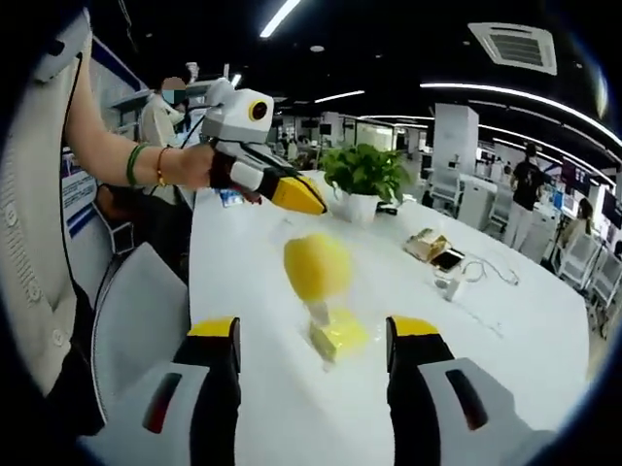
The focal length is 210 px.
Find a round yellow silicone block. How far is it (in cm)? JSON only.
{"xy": [318, 264], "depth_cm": 19.5}
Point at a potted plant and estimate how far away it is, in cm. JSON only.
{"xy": [367, 174], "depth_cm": 71.0}
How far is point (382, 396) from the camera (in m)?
0.231
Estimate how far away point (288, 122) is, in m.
5.324
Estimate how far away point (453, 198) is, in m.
2.600
